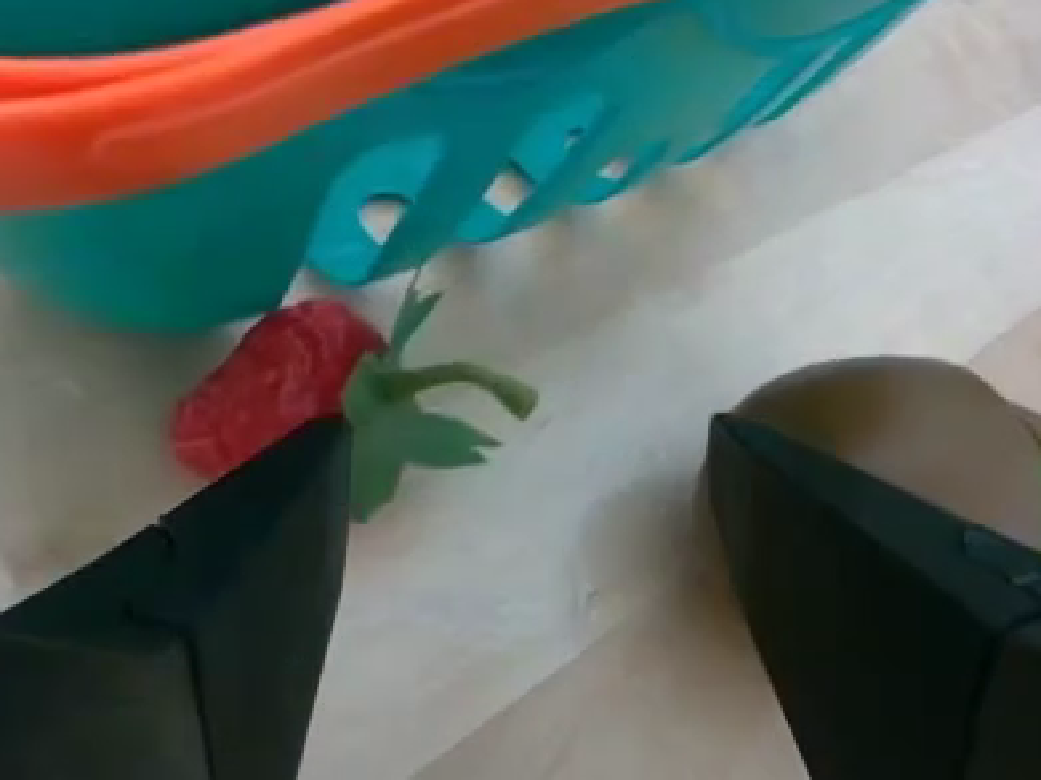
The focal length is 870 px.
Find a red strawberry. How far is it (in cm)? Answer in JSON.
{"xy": [272, 390], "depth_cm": 11.9}
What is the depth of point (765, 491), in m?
0.090
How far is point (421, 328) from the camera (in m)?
0.157
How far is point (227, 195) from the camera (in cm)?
9.7
